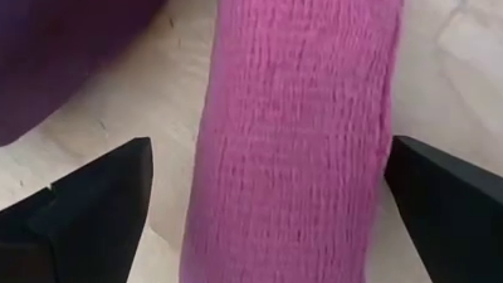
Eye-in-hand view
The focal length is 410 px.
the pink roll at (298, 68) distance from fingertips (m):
0.033
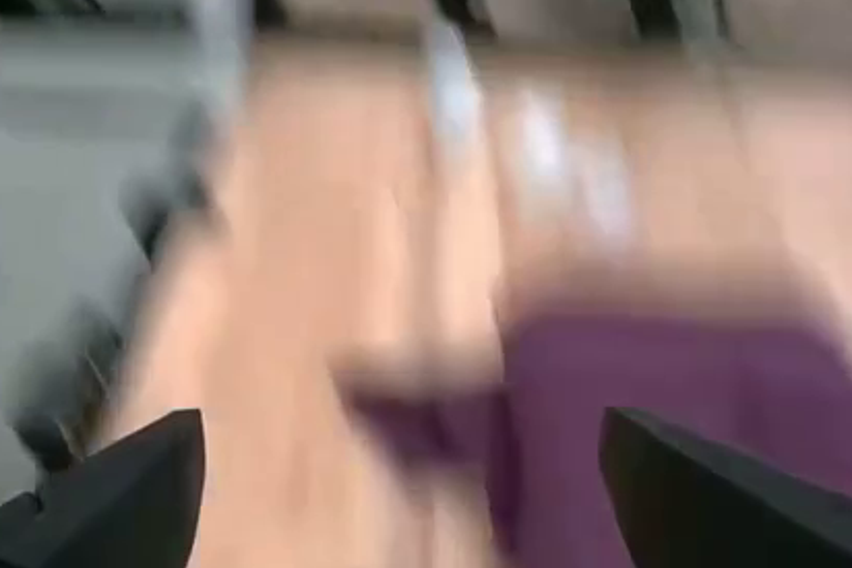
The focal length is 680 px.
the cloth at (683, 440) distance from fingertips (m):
0.041
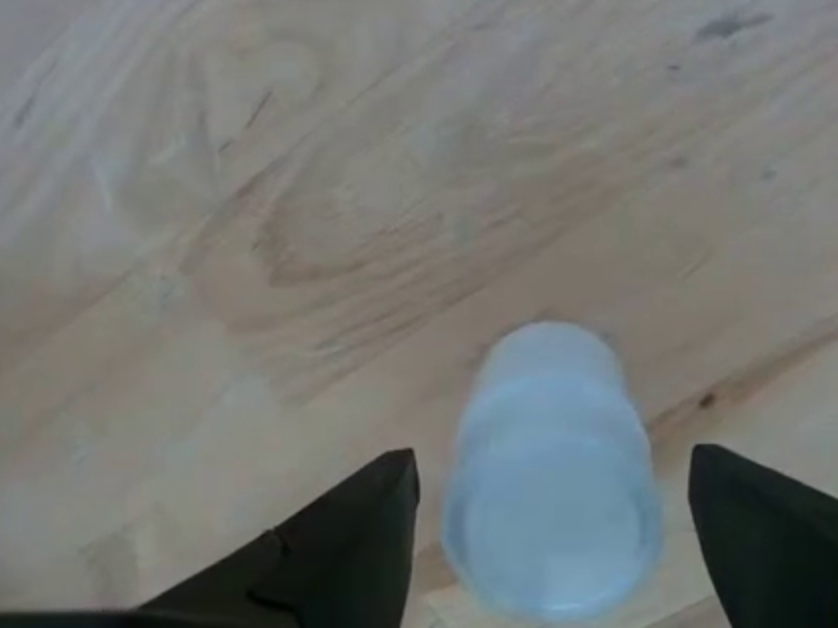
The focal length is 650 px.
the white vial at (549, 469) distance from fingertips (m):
0.015
